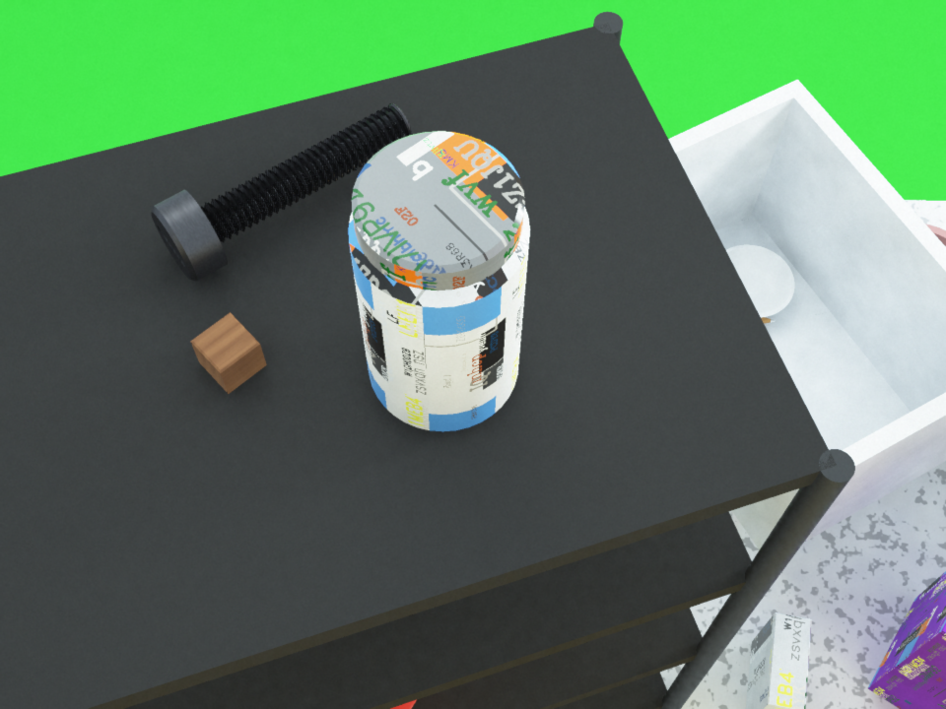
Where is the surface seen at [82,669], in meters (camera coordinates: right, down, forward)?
(-0.151, 0.122, 0.469)

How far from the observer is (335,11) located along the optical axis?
7.738 ft

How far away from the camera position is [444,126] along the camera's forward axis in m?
0.59

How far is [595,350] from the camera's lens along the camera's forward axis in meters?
0.54

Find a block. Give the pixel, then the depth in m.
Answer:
[229,353], 0.511 m

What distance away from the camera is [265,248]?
1.839ft

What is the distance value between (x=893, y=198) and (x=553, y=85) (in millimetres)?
445

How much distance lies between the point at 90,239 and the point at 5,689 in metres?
0.21

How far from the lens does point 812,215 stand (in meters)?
1.05

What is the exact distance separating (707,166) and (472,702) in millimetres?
494

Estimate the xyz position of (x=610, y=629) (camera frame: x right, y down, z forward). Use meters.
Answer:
(0.072, 0.145, 0.637)

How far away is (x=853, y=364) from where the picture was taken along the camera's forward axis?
1.07 meters

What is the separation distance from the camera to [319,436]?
516 mm

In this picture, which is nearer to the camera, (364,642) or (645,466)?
(645,466)

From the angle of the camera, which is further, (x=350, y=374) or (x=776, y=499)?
(x=776, y=499)

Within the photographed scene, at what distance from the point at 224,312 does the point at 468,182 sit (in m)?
0.17

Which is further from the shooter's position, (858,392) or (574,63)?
(858,392)

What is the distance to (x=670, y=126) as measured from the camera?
7.318 ft
